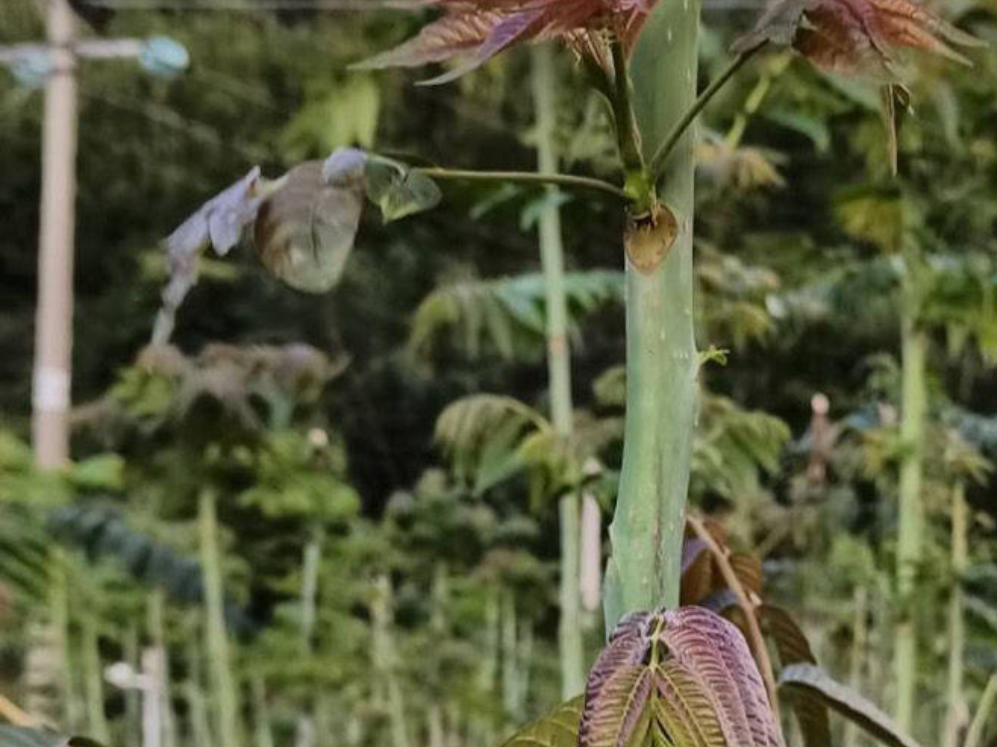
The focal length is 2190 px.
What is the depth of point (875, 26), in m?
0.656
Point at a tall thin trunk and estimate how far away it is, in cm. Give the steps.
Position in the image: (909, 508)
Endpoints: (903, 726), (912, 290)
Span in pixels = √((912 - 903)² + (726 - 290)²) = 436 px
True span ≈ 59.4 cm
Depth = focal length · true span / span in pixels = 2190 · 59.4 / 436 = 298.4 cm
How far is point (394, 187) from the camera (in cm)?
70.2
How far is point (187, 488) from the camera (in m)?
2.956
